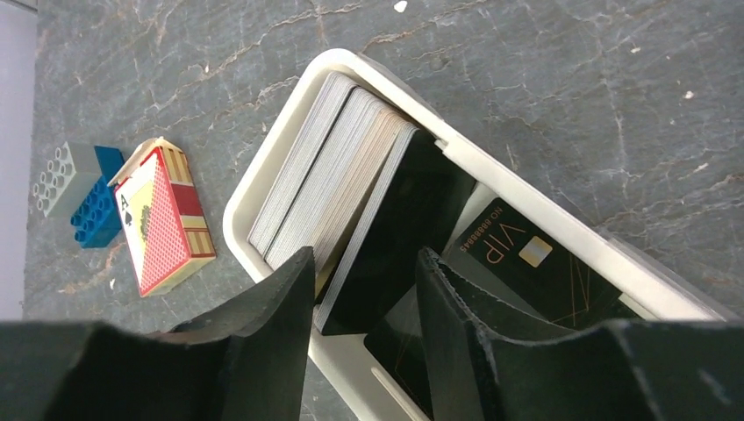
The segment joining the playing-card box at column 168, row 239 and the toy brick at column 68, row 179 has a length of 12 cm.
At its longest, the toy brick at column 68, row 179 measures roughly 7 cm.
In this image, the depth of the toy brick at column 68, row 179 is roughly 30 cm.
